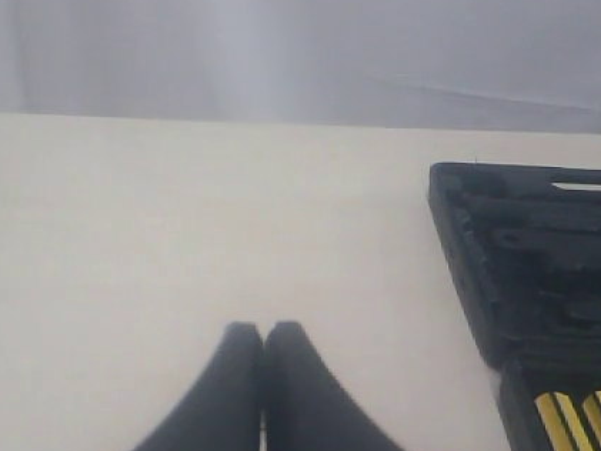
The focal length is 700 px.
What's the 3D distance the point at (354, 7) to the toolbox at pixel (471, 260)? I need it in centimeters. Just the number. 62.0
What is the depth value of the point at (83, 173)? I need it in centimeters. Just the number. 56.0
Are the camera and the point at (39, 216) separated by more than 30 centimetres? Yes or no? yes
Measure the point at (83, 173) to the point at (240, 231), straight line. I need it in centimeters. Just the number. 15.1
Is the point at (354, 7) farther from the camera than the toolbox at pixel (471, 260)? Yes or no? yes
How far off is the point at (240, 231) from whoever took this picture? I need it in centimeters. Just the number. 50.4
